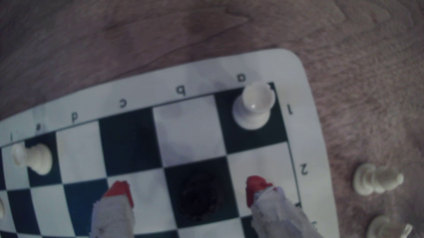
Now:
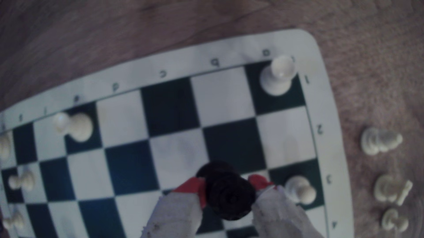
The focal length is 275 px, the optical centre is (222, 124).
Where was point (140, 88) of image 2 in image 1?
[98, 120]
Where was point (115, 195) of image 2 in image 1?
[76, 235]
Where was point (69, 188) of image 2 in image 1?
[34, 222]
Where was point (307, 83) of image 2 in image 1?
[289, 114]
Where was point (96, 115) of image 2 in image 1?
[55, 147]
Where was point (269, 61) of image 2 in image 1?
[242, 88]
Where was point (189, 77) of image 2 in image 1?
[151, 108]
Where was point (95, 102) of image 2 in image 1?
[54, 132]
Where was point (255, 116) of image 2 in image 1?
[226, 154]
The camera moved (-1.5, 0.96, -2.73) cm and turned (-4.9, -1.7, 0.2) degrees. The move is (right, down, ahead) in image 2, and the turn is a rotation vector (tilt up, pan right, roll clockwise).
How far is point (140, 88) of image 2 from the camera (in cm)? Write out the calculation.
Same point in image 1: (98, 120)
Lens distortion: too large to triangulate
Depth by eye ≈ 18.5 cm
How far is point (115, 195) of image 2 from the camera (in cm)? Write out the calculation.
Same point in image 1: (76, 235)
Lens distortion: too large to triangulate
Depth by eye ≈ 17.9 cm
